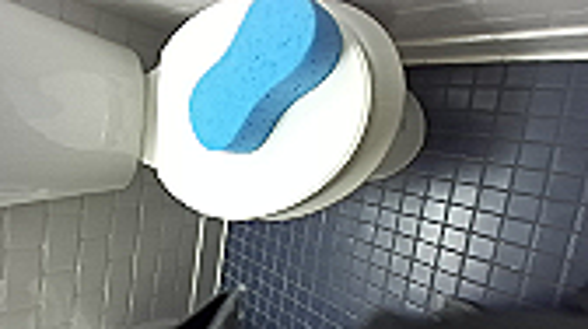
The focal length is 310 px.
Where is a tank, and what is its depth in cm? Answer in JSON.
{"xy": [71, 78], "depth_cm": 58.1}
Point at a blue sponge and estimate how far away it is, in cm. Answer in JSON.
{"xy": [278, 61], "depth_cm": 34.5}
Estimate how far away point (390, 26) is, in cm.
58.5
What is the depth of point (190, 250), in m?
1.10
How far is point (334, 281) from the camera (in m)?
0.88
